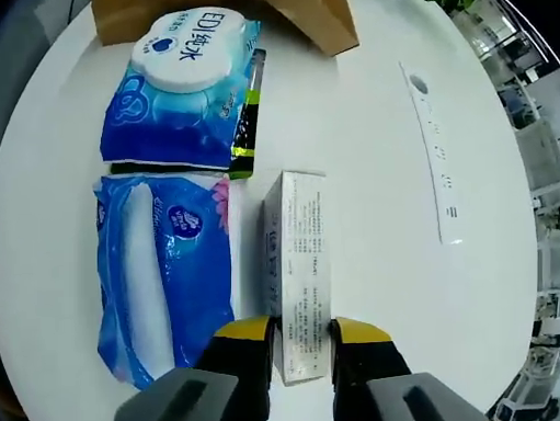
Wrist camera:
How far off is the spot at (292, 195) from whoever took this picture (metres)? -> Depth: 0.116 meters.
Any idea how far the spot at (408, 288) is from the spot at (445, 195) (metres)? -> Looks like 0.137 meters.
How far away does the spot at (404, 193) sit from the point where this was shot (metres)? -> It's roughly 0.222 meters from the lens.
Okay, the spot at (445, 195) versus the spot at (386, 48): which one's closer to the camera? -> The spot at (445, 195), by the look of it.
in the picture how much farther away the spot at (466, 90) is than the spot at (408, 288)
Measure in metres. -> The spot at (466, 90) is 0.158 meters farther back.
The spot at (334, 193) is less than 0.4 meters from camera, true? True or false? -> True.
